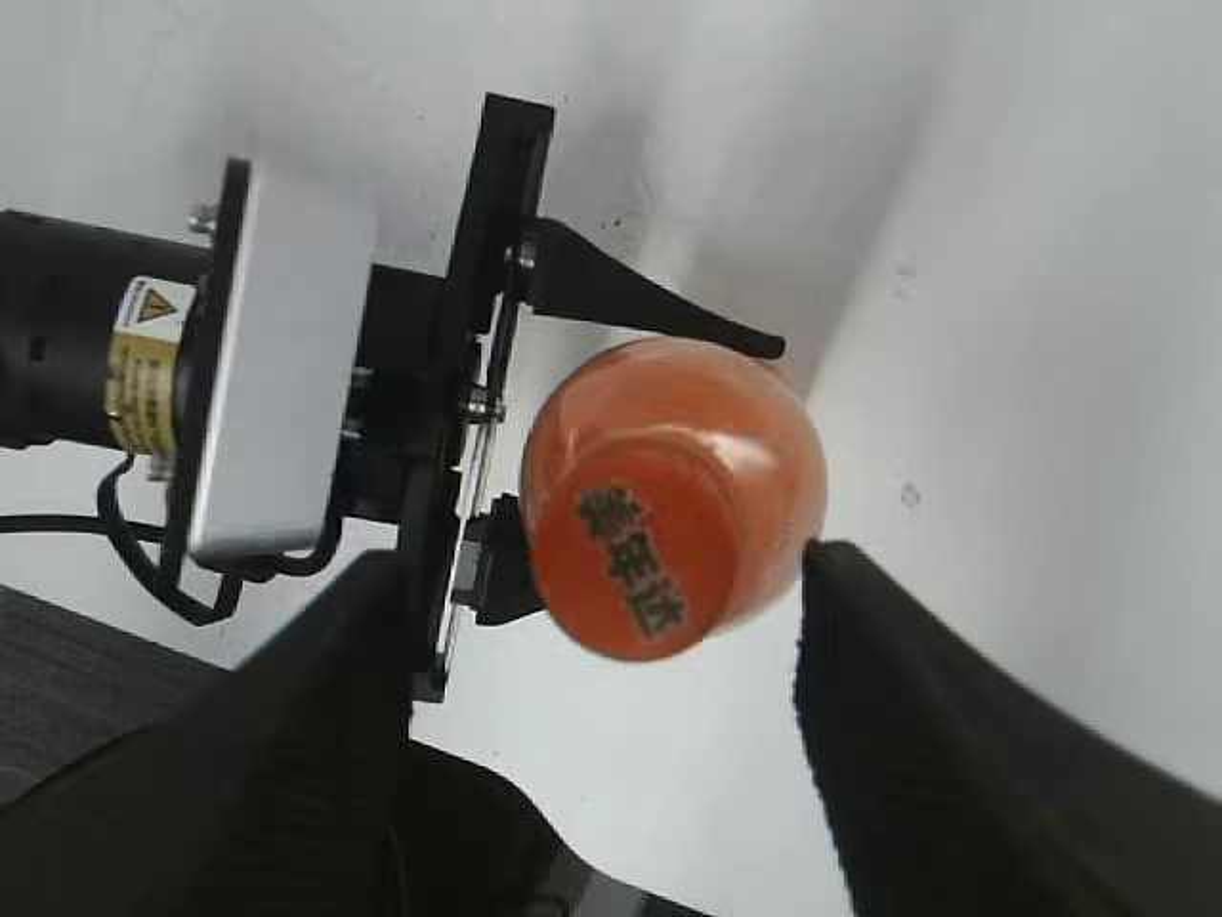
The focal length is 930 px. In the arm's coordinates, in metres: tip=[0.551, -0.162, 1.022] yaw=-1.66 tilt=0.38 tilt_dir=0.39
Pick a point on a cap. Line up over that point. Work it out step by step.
Cap: pixel (631, 564)
Spot straight below the gripper: (614, 605)
Error right in the picture ≈ 0.002 m
Error up in the picture ≈ 0.006 m
Picture right, in the arm's axes = (cos(yaw), sin(yaw)) = (cos(-1.66), sin(-1.66)) = (-0.089, -0.996)
Picture up, in the arm's axes = (-sin(yaw), cos(yaw)) = (0.996, -0.089)
Move = error right * picture right + error up * picture up = 0.002 * (-0.089, -0.996) + 0.006 * (0.996, -0.089) = (0.006, -0.003) m
New position = tip + move = (0.551, -0.162) + (0.006, -0.003) = (0.557, -0.165) m
Length of the move = sqrt(0.006^2 + (-0.003)^2) = 0.007 m
Lined up to begin with (within 0.02 m)? 0.007 < 0.02, so yes
